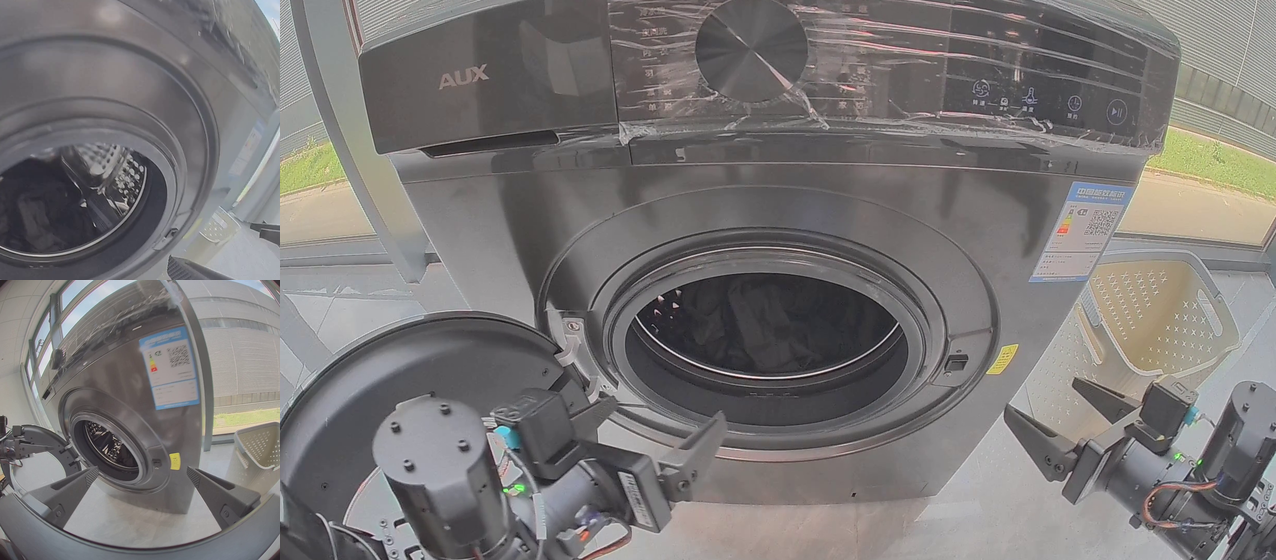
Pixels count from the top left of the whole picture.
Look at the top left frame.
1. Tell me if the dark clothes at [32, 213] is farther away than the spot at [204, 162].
Yes
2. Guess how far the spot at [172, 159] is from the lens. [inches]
9.5
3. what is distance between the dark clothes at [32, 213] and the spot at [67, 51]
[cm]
34.7
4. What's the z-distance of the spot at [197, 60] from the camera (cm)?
18.8
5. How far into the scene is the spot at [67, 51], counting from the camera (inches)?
4.9
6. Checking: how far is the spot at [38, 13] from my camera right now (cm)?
10.2
